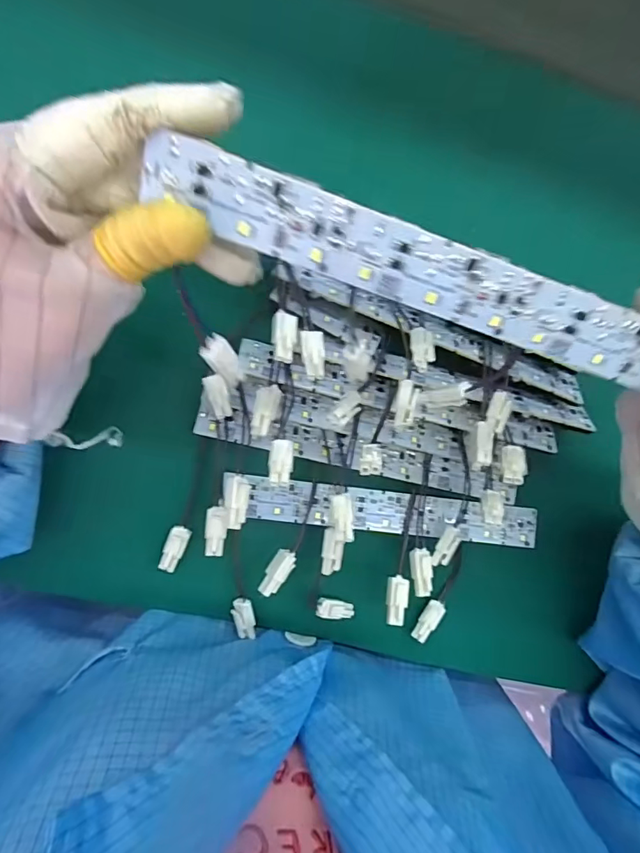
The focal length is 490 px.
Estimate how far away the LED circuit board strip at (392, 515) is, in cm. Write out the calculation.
Edge pixels: (249, 497), (536, 529)
Physical size ~ 17.3 cm
Size in the image = sqrt((536 - 249)**2 + (529 - 497)**2) = 289 px
Distance from the camera = focal length * physical size / size in the image = 490 * 17.3 / 289 = 29.3 cm
